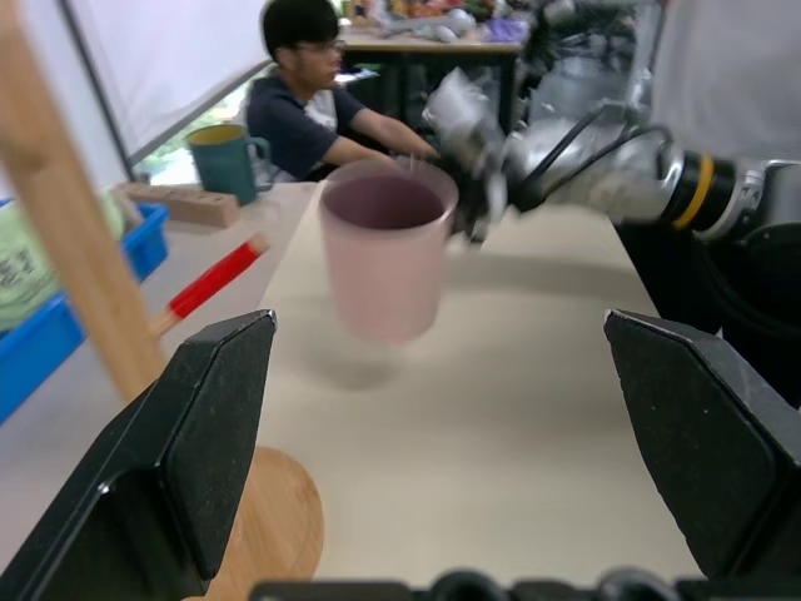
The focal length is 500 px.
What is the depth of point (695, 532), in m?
0.073
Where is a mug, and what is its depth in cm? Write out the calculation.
Position in the image: (218, 147)
Edge pixels: (187, 142), (251, 170)
Apparent size = sqrt((251 - 187)**2 + (170 - 142)**2) = 70 px
Actual size ~ 9.3 cm
Depth = focal length * actual size / apparent size = 500 * 9.3 / 70 = 66.4 cm
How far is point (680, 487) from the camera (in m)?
0.077
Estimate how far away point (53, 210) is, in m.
0.167
